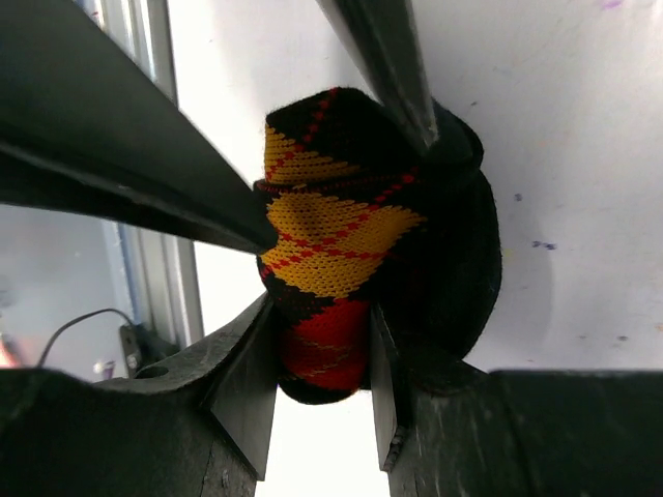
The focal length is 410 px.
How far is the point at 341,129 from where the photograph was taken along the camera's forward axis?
0.097 m

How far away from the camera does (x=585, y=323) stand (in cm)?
11.9

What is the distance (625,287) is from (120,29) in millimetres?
257

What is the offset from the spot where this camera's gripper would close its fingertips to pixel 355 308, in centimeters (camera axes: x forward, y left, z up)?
(-3.1, -1.0, 0.1)

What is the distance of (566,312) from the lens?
0.121 m

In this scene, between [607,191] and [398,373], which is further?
[607,191]

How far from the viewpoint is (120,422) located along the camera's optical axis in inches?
1.86

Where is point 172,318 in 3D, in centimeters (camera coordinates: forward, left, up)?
(27.1, 11.2, -4.8)

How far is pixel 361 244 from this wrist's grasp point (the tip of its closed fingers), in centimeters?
4.7

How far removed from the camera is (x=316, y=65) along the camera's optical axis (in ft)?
0.497

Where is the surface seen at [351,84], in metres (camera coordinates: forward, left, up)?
(0.144, -0.004, 0.058)

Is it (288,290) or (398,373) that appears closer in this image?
(398,373)

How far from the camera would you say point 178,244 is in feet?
0.796

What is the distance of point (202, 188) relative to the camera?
0.233ft

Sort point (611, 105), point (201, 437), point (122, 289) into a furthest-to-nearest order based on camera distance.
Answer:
point (122, 289)
point (611, 105)
point (201, 437)

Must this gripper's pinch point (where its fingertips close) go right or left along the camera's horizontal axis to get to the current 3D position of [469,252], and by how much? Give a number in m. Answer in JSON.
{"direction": "right", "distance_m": 0.040}

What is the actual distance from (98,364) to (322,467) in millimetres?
259

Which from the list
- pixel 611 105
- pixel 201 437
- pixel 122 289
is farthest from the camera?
pixel 122 289

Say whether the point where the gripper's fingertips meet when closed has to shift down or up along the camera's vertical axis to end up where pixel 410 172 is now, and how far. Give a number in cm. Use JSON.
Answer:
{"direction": "up", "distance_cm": 3.7}

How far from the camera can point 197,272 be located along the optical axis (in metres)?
0.241

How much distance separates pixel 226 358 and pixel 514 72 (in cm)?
10.6

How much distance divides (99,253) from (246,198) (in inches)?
10.99

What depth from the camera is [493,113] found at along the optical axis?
0.119 metres

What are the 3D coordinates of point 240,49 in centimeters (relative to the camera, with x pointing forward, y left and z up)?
(17.2, 4.2, 8.4)

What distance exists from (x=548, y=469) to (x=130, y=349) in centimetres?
32.8

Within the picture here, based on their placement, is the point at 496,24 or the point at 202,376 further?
the point at 496,24
